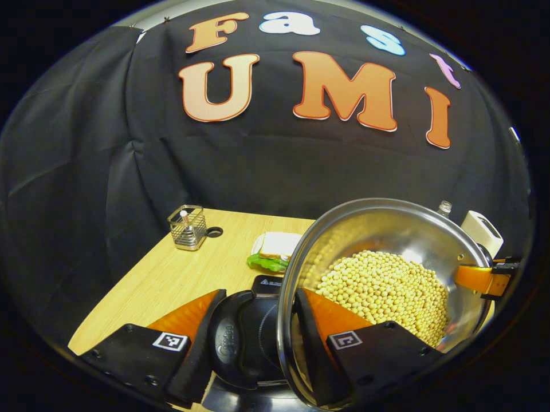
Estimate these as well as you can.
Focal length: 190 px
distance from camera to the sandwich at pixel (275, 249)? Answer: 397 millimeters
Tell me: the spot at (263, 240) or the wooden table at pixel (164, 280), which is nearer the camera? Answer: the wooden table at pixel (164, 280)
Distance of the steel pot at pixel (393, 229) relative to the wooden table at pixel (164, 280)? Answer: 436 millimeters
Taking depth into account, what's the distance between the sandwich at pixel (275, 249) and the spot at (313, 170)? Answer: 326 millimeters
